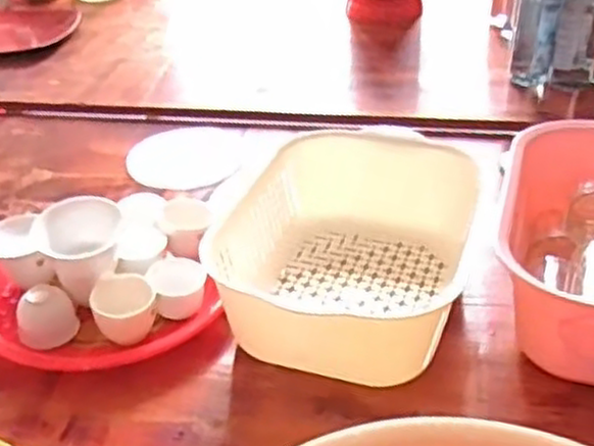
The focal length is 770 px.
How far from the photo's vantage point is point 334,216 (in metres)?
0.837

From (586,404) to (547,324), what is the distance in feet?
0.265

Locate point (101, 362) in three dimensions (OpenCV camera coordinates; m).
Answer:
(-0.173, 0.124, 0.677)

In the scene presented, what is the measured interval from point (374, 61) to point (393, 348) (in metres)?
0.659

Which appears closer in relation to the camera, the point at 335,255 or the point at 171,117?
the point at 335,255

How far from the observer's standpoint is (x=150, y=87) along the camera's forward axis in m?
1.123

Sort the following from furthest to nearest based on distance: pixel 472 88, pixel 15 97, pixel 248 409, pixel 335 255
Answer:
1. pixel 472 88
2. pixel 15 97
3. pixel 335 255
4. pixel 248 409

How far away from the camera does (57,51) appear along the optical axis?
4.227 ft

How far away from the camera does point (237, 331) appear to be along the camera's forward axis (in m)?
0.663

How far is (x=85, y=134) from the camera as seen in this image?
1.037 meters

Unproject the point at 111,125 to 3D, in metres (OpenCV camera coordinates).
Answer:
(-0.252, -0.134, 1.045)

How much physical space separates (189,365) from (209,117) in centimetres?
49.1

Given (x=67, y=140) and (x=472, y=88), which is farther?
(x=472, y=88)

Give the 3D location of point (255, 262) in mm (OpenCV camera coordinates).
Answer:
(-40, 38, 737)

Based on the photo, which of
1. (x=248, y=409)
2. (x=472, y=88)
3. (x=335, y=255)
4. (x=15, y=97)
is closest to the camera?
(x=248, y=409)

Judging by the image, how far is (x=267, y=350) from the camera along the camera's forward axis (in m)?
0.659

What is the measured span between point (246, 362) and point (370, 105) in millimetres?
564

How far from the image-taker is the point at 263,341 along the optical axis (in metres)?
0.658

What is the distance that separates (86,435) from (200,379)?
103mm

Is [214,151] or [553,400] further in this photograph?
[214,151]

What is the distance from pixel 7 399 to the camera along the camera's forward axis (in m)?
0.645

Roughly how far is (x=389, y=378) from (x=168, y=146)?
48.9 centimetres

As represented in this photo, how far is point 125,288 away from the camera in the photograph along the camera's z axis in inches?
27.27
